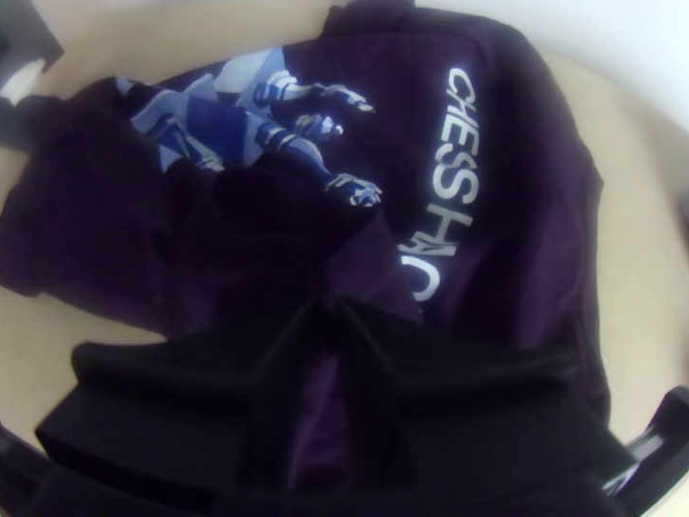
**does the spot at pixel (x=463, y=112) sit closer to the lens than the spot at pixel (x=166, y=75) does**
Yes.

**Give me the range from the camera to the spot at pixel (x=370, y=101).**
19.4 centimetres.

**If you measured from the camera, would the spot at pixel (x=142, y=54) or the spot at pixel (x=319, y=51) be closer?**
The spot at pixel (x=319, y=51).

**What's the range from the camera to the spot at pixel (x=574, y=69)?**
22.8 centimetres.

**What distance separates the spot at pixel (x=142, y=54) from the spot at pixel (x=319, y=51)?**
27.2 centimetres.

